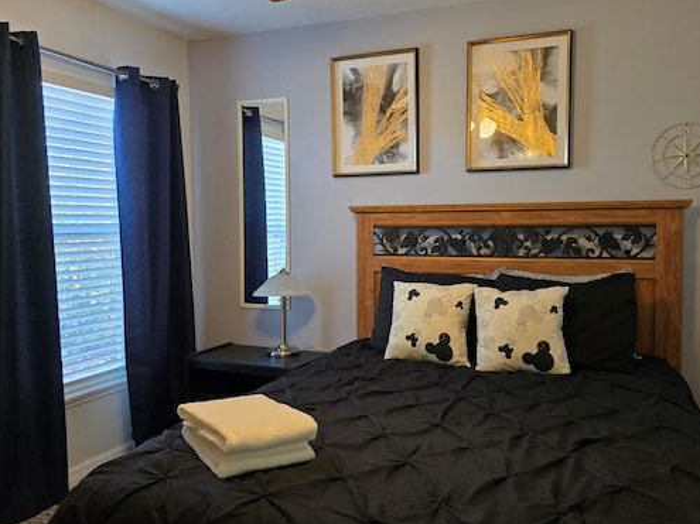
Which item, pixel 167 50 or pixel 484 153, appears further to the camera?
pixel 167 50

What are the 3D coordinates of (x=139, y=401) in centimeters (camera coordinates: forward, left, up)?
(316, 115, -76)

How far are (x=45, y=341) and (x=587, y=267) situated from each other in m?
2.55

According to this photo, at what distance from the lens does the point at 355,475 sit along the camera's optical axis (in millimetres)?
1416

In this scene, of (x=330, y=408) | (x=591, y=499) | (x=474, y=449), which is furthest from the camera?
(x=330, y=408)

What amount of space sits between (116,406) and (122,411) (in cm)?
6

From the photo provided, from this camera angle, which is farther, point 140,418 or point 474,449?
point 140,418

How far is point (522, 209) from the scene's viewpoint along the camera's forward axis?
2861 millimetres

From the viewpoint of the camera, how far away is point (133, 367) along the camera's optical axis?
10.3 ft

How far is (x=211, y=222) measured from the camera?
12.1 feet

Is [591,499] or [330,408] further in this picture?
[330,408]

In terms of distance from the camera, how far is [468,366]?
2438mm

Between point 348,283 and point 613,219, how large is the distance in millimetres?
1452

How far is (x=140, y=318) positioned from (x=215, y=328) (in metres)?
0.68

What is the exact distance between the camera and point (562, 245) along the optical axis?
2808 millimetres

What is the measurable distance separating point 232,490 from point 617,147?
2.37m

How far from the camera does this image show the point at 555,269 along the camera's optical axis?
2791mm

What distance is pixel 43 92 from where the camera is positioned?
2.68 meters

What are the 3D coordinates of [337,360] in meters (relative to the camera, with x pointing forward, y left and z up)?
(2.55, 0.06, -0.44)

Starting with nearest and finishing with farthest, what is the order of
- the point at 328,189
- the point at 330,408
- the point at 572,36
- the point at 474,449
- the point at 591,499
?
the point at 591,499, the point at 474,449, the point at 330,408, the point at 572,36, the point at 328,189

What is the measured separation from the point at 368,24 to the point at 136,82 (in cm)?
132

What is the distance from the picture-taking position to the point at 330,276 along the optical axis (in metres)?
3.38

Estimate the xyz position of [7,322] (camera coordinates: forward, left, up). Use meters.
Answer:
(2.44, 1.44, -0.25)
